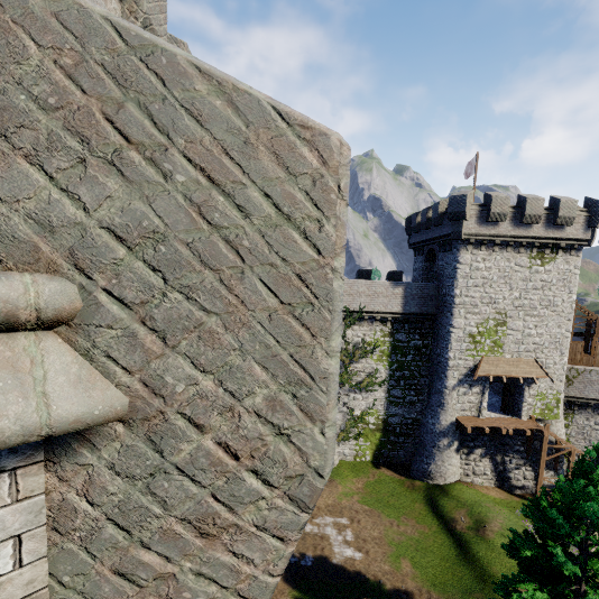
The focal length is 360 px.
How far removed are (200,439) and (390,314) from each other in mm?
30244

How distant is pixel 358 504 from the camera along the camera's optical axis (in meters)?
26.0

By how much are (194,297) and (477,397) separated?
3177cm

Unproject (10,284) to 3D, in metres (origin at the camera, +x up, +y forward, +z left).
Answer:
(0.04, 1.07, 0.86)

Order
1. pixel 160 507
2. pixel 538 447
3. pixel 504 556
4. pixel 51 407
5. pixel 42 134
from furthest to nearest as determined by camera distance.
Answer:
pixel 538 447 → pixel 504 556 → pixel 160 507 → pixel 42 134 → pixel 51 407

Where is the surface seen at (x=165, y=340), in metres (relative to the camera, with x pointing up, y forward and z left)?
(-0.14, 1.21, 0.45)

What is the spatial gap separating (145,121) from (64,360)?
31.9 inches

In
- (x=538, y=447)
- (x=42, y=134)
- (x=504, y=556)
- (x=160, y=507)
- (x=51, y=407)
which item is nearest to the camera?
(x=51, y=407)

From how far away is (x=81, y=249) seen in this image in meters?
1.19

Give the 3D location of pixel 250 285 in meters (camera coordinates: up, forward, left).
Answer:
(0.04, 1.21, 0.16)

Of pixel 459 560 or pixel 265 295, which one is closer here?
pixel 265 295

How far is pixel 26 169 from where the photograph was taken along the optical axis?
1.17 metres

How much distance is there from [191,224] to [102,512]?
1.06m

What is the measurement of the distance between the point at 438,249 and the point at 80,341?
32704 mm

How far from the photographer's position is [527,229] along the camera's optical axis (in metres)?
27.0

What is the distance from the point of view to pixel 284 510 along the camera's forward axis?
1257 mm

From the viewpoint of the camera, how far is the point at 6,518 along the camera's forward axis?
116cm

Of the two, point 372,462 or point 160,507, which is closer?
point 160,507

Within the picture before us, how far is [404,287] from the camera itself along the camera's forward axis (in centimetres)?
3010

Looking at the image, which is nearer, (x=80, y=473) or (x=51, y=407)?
(x=51, y=407)

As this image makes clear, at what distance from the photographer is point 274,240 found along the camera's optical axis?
1.20m

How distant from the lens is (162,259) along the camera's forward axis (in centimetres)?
119

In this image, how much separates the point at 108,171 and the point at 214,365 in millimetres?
711
